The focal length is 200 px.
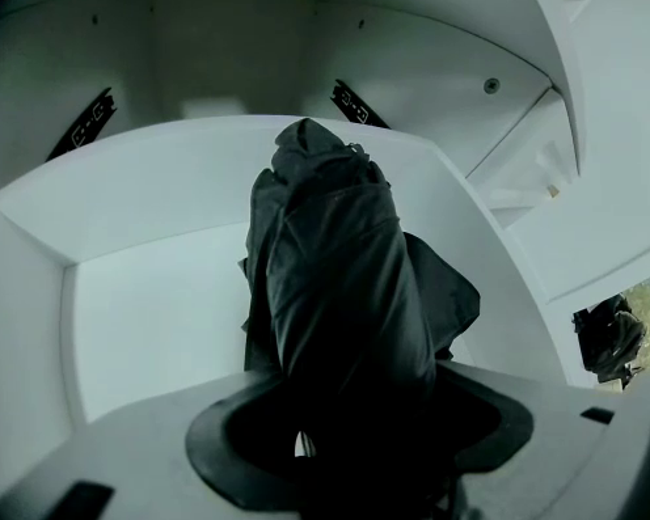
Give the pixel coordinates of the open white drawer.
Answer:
[30, 326]

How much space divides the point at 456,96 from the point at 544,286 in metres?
1.020

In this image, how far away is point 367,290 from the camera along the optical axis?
0.078m

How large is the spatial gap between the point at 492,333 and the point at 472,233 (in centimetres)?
8.7

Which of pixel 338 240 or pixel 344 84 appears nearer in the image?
pixel 338 240

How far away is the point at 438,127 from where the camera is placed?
151 mm

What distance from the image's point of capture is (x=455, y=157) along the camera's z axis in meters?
0.149

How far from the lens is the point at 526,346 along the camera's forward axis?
0.096 m

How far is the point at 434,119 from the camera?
0.151 m

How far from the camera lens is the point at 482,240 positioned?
0.388 feet

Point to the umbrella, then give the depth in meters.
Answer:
[333,273], 0.081 meters

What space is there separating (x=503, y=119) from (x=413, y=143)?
0.262 ft

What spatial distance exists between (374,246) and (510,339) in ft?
0.472

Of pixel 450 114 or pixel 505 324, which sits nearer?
pixel 505 324

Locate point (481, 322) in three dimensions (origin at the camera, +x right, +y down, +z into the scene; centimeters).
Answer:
(13.1, 5.4, 13.1)

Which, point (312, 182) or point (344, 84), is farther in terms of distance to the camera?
point (344, 84)

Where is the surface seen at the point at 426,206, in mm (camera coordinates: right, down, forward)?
(88, -49, 157)

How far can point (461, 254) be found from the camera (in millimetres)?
136

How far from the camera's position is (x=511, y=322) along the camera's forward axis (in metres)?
0.106
